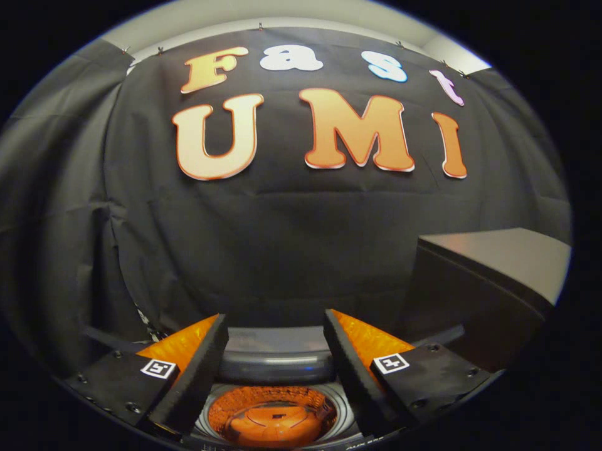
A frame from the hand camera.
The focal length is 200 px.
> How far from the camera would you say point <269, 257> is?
~0.627 m
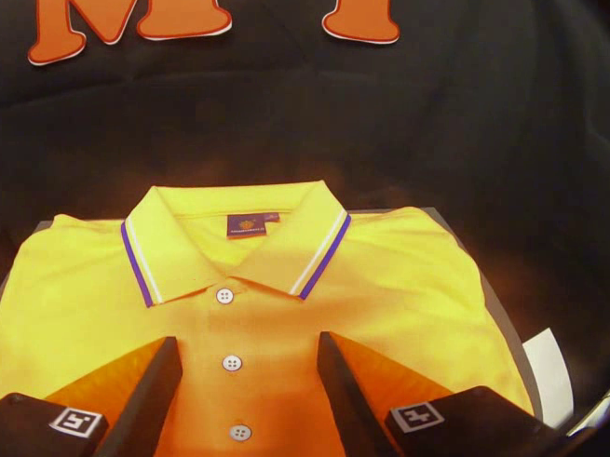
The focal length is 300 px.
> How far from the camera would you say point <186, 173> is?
~0.574 m
